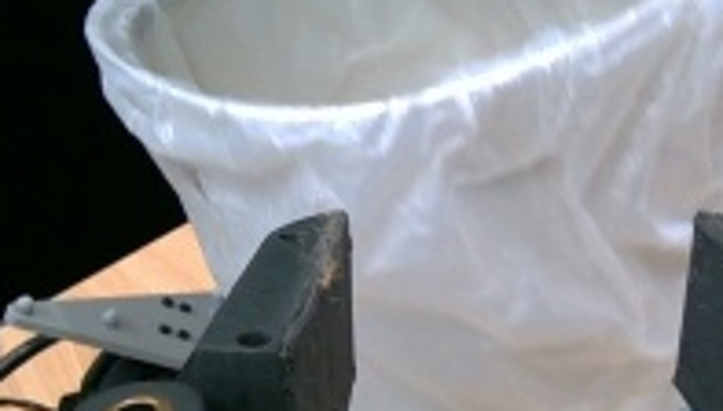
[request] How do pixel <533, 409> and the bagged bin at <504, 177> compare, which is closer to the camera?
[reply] bagged bin at <504, 177>
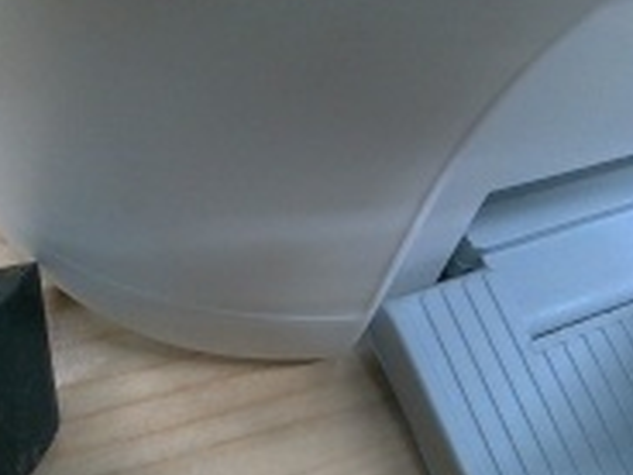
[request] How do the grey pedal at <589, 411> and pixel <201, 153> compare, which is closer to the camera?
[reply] pixel <201, 153>
